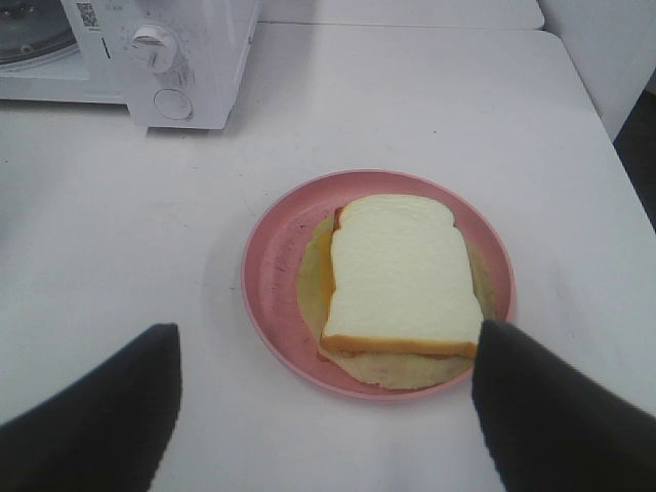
If we only count the gripper's forward direction, how far is the sandwich located at (x=400, y=273) from the fingertips?
A) 317 mm
B) 624 mm
C) 226 mm
D) 445 mm
C) 226 mm

130 mm forward along the gripper axis — would that still leave it short of the pink plate located at (x=271, y=277)?
A) Yes
B) No
A) Yes

Is the pink plate located at (x=271, y=277) on the gripper's right or left side?
A) left
B) right
A) left

How far sideways must you move the gripper to be aligned with the sandwich located at (x=400, y=273)?
A) left: 56 mm
B) right: 56 mm
B) right: 56 mm

